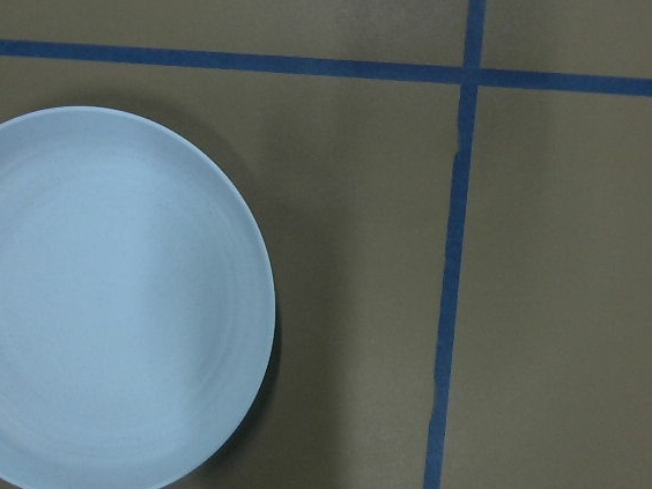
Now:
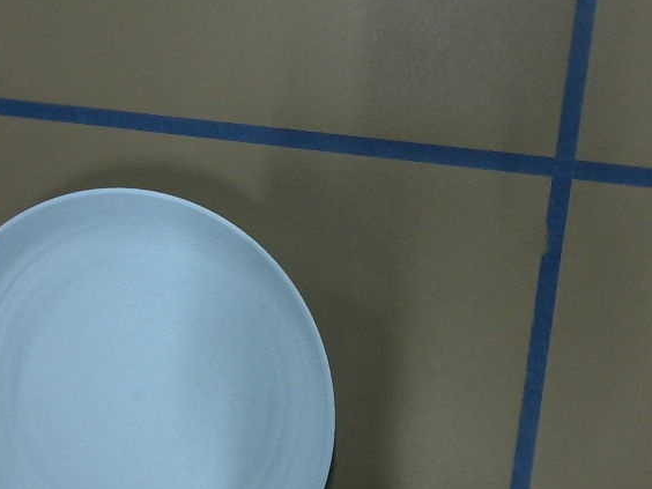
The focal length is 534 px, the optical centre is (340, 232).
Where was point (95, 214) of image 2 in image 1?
[52, 134]
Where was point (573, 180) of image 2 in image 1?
[479, 87]
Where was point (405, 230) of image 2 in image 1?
[334, 139]
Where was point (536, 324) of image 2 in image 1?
[453, 215]
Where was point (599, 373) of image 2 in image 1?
[508, 256]
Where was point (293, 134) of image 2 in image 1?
[230, 57]
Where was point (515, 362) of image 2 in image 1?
[435, 250]
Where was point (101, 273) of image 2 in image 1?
[61, 191]
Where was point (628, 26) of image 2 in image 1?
out of view
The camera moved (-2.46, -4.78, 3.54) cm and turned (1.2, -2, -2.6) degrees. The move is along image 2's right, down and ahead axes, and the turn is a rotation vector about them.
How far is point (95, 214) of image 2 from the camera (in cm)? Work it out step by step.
Match in image 1: (52, 134)
Lens distortion: small
Corrected for the turn = (52, 134) rotated by (-1.2, 2, 2.6) degrees = (81, 135)
Shift in y = 135 - 214 = -79 px
Pixels from centre = 135 - 232 = -97 px
Depth = (focal length * move down - pixels from centre * move ahead) / shift = (534 * (-4.78) - (-97) * 3.54) / (-79) = (-2552.52 - (-343.38)) / (-79) = -2209.14 / (-79) = 28.0 cm
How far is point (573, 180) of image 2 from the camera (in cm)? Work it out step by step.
Match in image 1: (479, 87)
Lens distortion: small
Corrected for the turn = (479, 87) rotated by (-1.2, 2, 2.6) degrees = (505, 104)
Shift in y = 104 - 180 = -76 px
Pixels from centre = 104 - 232 = -128 px
Depth = (focal length * move down - pixels from centre * move ahead) / shift = (534 * (-4.78) - (-128) * 3.54) / (-76) = (-2552.52 - (-453.12)) / (-76) = -2099.4 / (-76) = 27.6 cm
